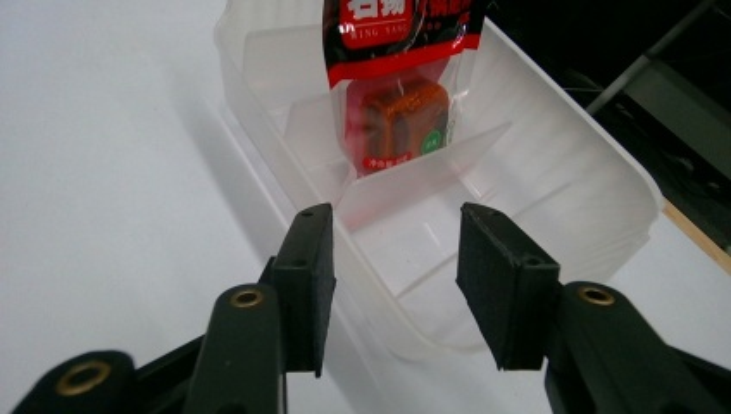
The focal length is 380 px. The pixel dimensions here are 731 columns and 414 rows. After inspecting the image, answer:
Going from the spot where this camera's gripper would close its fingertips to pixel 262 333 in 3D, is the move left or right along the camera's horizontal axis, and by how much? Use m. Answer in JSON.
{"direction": "left", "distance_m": 0.025}

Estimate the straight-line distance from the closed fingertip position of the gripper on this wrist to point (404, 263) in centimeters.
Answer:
12.1

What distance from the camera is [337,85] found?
0.570ft

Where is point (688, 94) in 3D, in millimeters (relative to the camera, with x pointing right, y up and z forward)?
(1130, 393, 1299)

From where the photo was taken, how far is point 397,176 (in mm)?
189

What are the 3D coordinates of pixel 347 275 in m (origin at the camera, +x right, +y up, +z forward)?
(-0.009, -0.036, 0.195)

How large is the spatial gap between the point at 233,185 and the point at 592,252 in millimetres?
204

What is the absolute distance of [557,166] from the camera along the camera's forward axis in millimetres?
223

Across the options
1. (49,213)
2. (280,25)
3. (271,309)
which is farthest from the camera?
(280,25)

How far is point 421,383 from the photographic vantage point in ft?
0.644

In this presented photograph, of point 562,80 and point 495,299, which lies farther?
point 562,80

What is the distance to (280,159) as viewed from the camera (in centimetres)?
20.1

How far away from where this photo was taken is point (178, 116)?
23.6cm

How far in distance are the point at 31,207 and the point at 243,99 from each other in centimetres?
11.6

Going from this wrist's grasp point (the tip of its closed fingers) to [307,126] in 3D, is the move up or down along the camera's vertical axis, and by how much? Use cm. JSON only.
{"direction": "up", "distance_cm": 5.0}

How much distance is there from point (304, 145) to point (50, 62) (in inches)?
6.55

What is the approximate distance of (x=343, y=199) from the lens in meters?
0.174

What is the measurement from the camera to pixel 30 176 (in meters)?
0.189

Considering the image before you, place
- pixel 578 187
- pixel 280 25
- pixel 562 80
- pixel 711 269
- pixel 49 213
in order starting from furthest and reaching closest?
pixel 562 80 > pixel 711 269 > pixel 280 25 > pixel 578 187 > pixel 49 213

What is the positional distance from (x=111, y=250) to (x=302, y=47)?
0.507 ft

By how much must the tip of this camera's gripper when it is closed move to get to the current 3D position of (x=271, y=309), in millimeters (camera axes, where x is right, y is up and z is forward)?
(-25, -11, -48)

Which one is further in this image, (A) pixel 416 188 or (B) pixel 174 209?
(A) pixel 416 188

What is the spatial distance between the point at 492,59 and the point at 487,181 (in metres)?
0.081

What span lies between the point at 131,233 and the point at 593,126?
0.250 metres

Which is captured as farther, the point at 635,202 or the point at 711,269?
the point at 711,269

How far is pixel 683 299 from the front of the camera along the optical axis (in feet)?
0.963

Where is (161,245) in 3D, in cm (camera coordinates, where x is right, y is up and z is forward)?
(-10.4, -2.0, 19.1)
